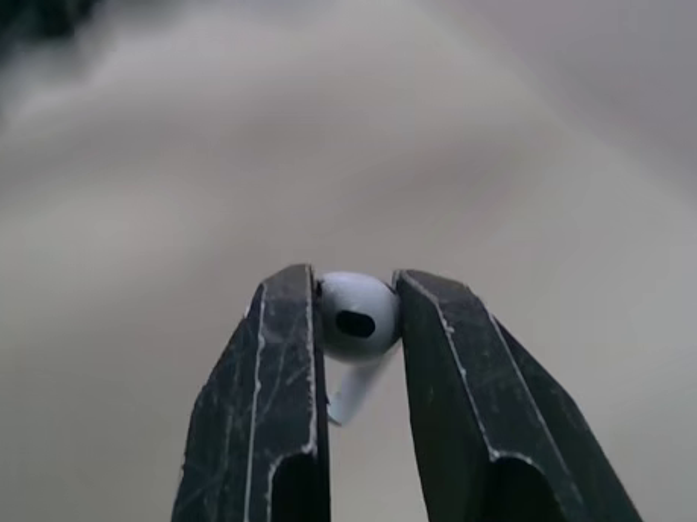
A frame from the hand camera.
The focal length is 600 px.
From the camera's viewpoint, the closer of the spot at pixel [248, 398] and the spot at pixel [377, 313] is the spot at pixel [248, 398].
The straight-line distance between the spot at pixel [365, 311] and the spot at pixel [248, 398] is 3 centimetres.
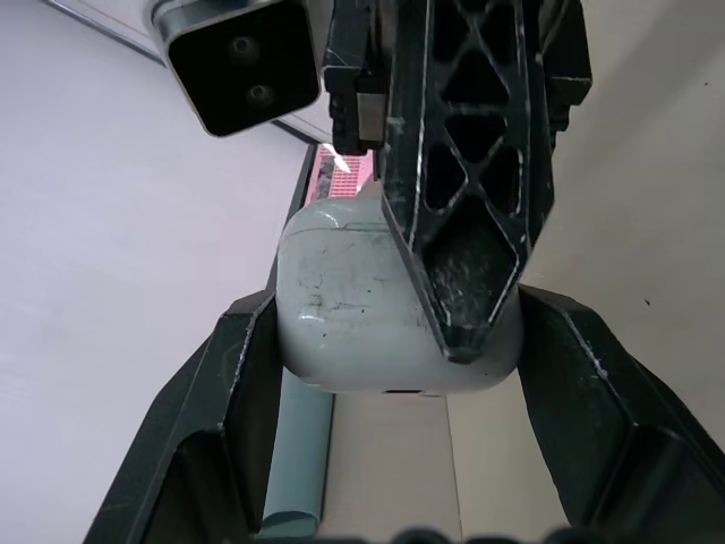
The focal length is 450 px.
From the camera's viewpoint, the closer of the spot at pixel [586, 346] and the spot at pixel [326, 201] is the spot at pixel [586, 346].
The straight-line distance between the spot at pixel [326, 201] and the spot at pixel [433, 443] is 24 centimetres.
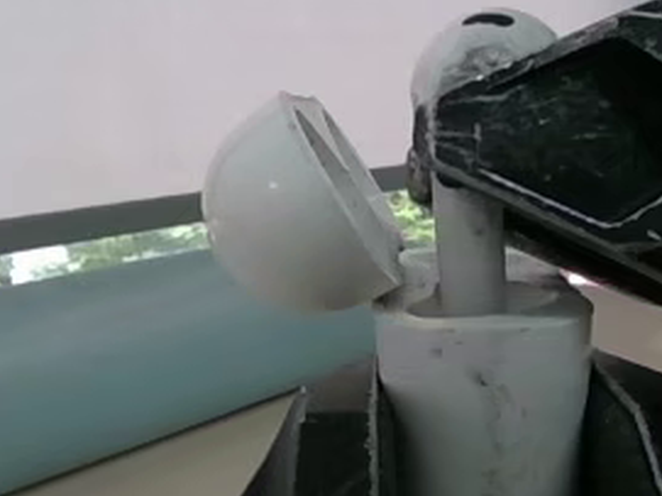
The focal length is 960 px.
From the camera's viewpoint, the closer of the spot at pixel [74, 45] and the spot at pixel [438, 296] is the spot at pixel [438, 296].
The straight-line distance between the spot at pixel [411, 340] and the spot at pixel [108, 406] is 38 centimetres.
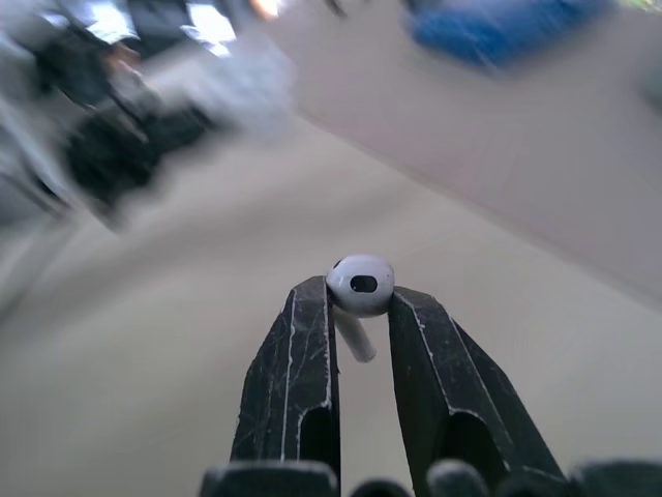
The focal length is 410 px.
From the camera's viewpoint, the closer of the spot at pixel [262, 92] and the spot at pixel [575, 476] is the spot at pixel [575, 476].
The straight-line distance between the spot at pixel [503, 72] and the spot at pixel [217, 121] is 32 centimetres.
